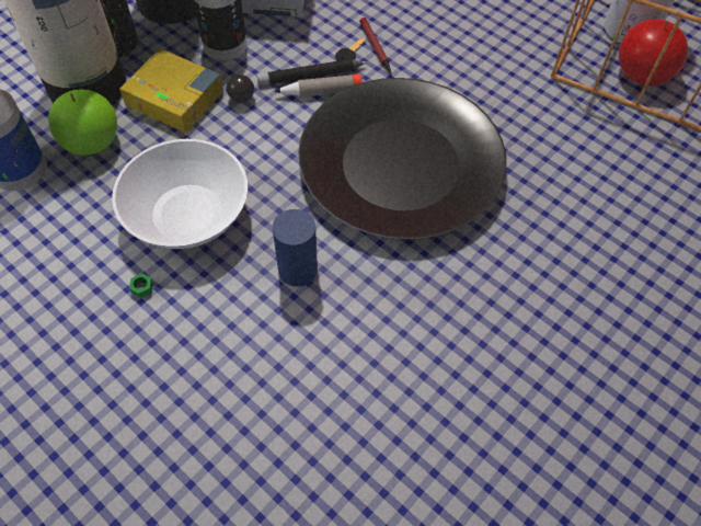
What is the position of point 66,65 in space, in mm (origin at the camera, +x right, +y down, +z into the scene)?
(-294, -205, 741)

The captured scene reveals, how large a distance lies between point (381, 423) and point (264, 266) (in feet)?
0.633

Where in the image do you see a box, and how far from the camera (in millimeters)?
(172,90), 785 millimeters

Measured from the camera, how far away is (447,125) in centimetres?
78.9

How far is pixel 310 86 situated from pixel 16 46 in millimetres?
363

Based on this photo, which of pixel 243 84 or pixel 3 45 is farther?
pixel 3 45

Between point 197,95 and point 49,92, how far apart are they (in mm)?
164

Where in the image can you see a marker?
(320, 86)

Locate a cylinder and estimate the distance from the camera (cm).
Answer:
[296,247], 62.9 cm

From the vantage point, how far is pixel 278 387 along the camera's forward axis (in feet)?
2.082

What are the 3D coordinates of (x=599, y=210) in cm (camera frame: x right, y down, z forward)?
(25.8, -5.4, 74.1)

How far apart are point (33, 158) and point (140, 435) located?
31.6 centimetres

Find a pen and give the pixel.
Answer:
[375, 44]

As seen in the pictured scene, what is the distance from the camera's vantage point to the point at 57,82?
0.762 m

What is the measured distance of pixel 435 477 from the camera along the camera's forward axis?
0.595 metres

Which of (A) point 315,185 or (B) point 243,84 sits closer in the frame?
(A) point 315,185

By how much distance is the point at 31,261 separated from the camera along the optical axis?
27.54 inches

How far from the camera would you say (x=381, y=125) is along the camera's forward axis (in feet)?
2.603

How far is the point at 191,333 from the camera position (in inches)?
26.02

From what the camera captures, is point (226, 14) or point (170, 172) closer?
point (170, 172)

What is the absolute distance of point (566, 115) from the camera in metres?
0.811
